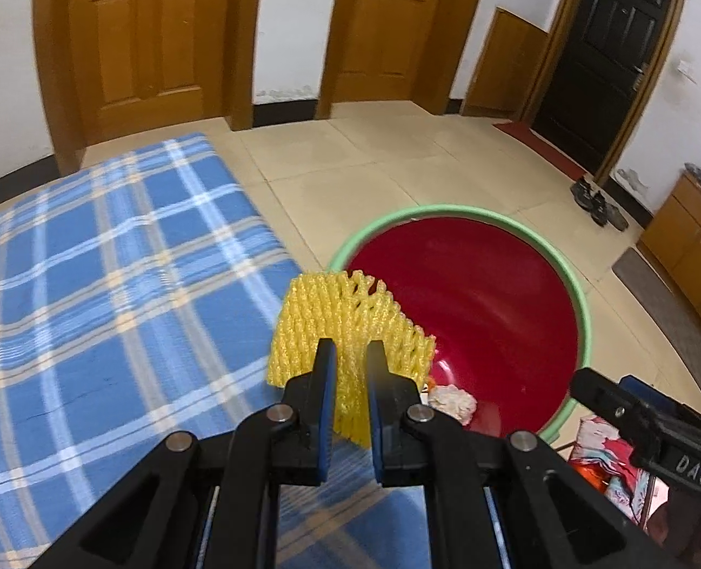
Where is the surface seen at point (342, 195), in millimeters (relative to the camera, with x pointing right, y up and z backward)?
(-29, 334, -1215)

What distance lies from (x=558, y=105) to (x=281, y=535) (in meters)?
3.013

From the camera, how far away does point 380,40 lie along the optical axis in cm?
158.5

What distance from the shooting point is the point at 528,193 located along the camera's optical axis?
1528mm

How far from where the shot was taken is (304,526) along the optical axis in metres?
0.124

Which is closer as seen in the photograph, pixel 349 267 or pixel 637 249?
pixel 349 267

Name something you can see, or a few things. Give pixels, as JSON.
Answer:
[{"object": "yellow foam fruit net", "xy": [348, 334]}]

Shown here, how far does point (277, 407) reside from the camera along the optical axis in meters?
0.079

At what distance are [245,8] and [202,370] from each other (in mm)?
1449

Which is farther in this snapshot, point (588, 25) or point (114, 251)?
point (588, 25)

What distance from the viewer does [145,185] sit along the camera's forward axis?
0.246m

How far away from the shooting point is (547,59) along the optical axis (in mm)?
1828

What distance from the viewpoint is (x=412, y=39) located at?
5.471ft

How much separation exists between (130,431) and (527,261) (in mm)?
361

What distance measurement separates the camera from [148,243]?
8.20 inches

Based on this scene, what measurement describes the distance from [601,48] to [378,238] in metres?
2.769

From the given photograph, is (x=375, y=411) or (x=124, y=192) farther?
(x=124, y=192)

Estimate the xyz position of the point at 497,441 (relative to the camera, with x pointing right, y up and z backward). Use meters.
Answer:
(0.036, -0.040, -0.070)
